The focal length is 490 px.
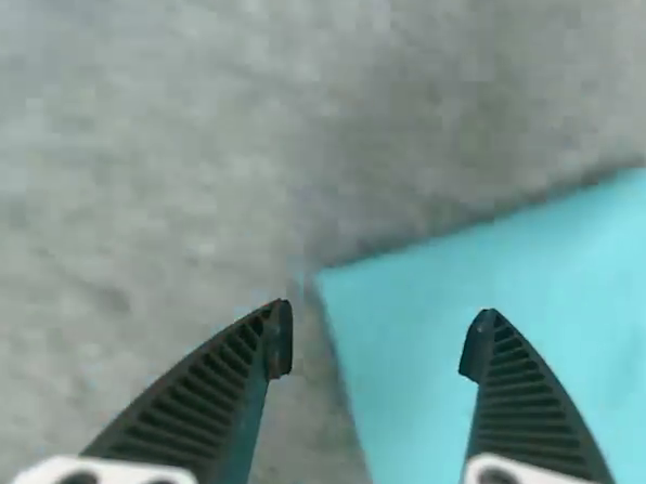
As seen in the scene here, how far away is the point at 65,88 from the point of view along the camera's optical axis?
160 mm

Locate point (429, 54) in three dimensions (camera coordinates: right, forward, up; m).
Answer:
(0.038, 0.173, 0.067)

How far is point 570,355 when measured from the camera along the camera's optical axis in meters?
0.177

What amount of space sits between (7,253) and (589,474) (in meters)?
0.176

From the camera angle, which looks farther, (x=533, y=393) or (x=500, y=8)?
(x=500, y=8)

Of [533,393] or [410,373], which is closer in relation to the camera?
[533,393]

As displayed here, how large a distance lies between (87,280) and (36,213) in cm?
2.8

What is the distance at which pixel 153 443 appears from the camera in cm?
8.3

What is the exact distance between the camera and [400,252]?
174 mm

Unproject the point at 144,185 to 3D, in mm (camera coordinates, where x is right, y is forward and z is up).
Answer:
(-61, 168, 19)

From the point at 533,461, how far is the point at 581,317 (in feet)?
0.372

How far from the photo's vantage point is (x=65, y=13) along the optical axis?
0.514 feet

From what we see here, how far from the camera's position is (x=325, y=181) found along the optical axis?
6.93 inches

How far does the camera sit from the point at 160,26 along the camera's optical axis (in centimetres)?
16.1

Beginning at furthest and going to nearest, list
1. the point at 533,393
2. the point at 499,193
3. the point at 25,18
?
1. the point at 499,193
2. the point at 25,18
3. the point at 533,393

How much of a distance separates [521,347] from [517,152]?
9.7 centimetres

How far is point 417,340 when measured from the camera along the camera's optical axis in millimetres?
171

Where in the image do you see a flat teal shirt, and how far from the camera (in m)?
[516,280], 0.173 m
